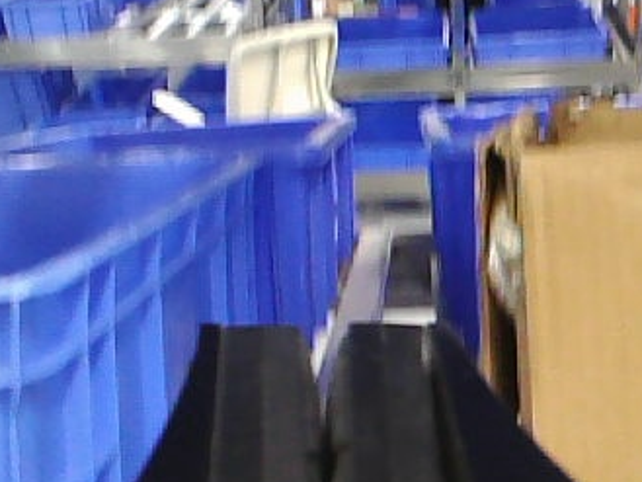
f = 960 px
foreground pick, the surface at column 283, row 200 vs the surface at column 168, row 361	The surface at column 168, row 361
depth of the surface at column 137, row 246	39.2 centimeters
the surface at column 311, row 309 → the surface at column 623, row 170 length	39.3 centimeters
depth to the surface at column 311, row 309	74.2 centimeters
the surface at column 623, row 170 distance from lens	37.8 centimeters
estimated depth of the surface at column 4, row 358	30.2 centimeters
